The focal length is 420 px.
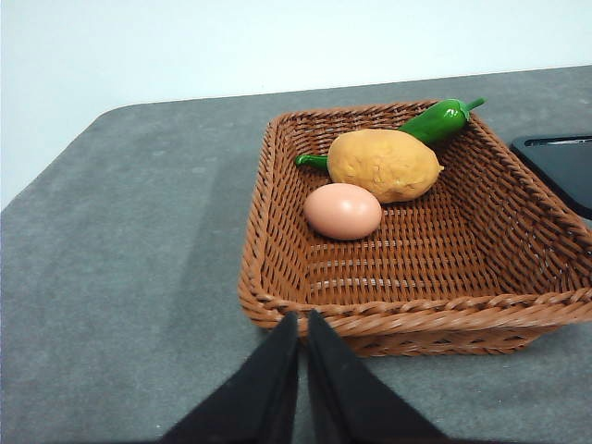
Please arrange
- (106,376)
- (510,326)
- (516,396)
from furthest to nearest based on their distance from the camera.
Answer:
(106,376) → (516,396) → (510,326)

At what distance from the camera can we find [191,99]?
70.5 cm

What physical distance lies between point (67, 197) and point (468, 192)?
0.39 m

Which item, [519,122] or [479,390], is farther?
[519,122]

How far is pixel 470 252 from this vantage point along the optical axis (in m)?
0.31

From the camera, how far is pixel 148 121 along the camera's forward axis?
2.068 feet

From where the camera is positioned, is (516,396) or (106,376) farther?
(106,376)

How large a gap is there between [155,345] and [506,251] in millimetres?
240

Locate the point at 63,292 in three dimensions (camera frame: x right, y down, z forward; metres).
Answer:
(-0.180, 0.053, 0.317)

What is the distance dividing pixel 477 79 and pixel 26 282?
685 mm

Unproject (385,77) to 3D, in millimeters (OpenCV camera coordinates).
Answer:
(139, -246, 712)

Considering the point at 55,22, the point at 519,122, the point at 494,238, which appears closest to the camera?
the point at 494,238

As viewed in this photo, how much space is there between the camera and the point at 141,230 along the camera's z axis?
1.249 feet

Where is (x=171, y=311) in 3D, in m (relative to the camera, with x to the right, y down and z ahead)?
(-0.091, 0.062, 0.293)

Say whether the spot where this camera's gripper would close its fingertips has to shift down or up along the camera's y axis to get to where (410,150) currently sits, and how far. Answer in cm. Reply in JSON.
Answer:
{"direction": "up", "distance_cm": 8.8}

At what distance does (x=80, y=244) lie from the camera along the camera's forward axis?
0.37 m

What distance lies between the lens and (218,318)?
11.20 inches

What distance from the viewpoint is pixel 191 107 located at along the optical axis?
67.3 centimetres

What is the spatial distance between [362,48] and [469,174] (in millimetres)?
408

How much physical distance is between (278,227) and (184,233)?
0.12 m

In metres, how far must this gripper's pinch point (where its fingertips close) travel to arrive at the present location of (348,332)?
0.08

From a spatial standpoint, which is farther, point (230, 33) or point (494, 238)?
point (230, 33)

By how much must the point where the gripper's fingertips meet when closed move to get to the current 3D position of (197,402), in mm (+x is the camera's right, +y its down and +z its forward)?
(-59, 70, 110)

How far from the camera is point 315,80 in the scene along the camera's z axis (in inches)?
27.73

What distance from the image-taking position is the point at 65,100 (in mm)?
688

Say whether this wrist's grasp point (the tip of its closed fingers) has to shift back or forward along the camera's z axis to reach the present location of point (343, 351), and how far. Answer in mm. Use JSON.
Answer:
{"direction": "back", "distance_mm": 27}

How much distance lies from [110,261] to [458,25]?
2.055 feet
